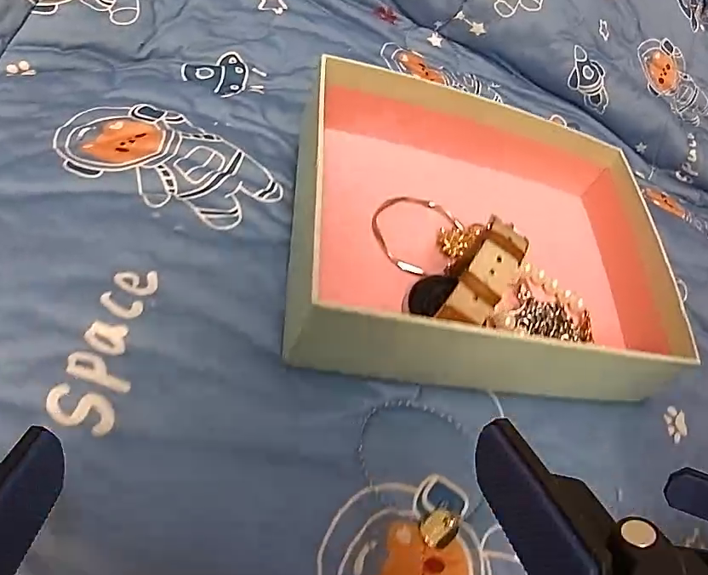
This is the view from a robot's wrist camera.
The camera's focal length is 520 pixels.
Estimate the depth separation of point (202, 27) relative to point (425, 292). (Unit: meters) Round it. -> 0.09 meters
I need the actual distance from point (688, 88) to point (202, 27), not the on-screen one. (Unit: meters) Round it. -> 0.54 meters
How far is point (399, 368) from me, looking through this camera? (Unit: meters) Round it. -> 0.20 meters
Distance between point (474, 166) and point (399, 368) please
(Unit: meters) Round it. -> 0.16 meters
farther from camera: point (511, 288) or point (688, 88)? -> Point (688, 88)
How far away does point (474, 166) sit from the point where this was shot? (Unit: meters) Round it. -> 0.31 meters
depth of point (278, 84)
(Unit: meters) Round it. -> 0.34 meters
